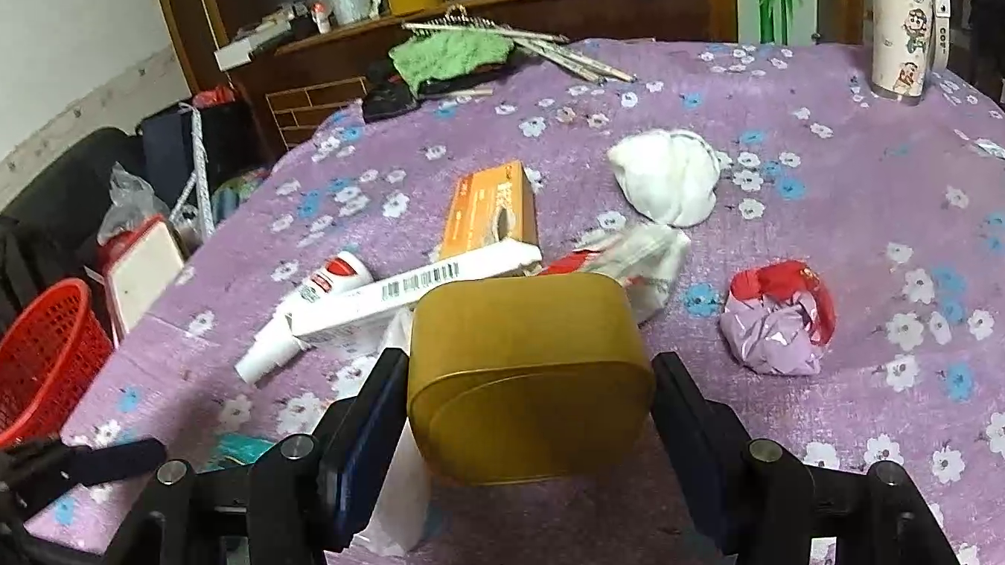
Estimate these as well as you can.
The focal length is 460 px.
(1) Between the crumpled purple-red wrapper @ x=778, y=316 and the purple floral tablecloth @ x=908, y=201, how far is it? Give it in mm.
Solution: 189
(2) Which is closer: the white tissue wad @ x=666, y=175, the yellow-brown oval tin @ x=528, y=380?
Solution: yellow-brown oval tin
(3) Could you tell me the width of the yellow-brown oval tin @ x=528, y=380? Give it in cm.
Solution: 5.5
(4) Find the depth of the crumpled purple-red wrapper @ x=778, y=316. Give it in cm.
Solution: 17.6
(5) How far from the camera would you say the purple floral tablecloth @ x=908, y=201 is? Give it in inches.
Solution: 9.6
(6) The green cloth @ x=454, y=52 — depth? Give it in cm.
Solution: 52.0
